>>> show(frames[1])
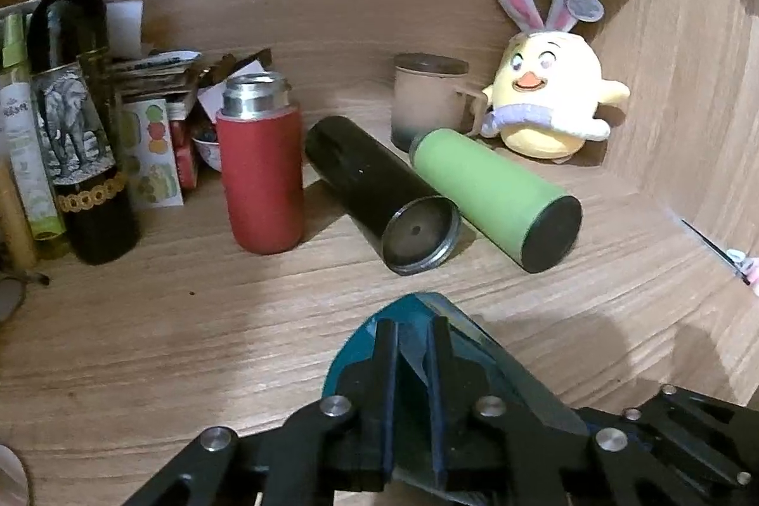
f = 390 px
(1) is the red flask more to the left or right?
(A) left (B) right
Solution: A
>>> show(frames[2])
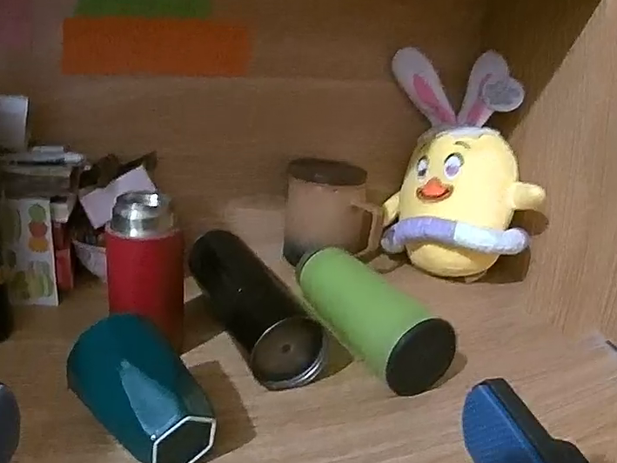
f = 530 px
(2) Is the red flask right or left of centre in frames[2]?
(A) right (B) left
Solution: B
